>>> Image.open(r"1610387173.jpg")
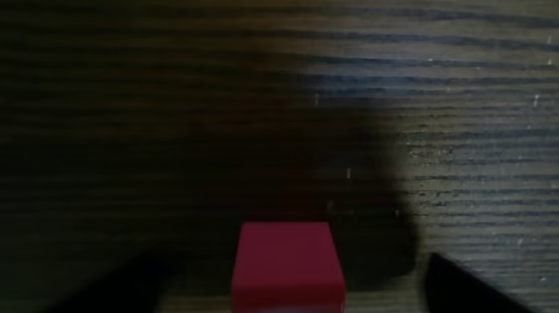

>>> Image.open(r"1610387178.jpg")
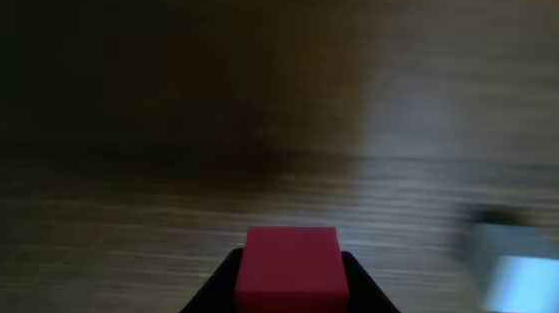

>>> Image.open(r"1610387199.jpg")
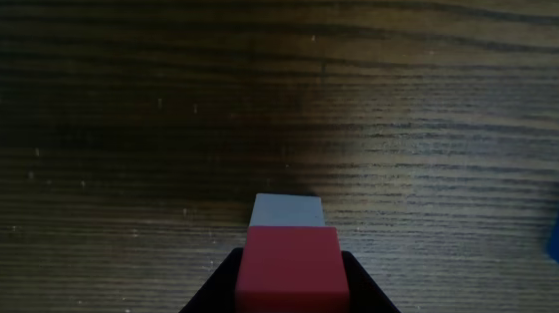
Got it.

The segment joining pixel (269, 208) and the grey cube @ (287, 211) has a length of 0.7 centimeters.
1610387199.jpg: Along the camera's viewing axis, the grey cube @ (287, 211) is 11.9 centimeters out.
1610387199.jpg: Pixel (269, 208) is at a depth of 11.9 centimeters.
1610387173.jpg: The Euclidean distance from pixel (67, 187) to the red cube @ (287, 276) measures 6.8 centimeters.
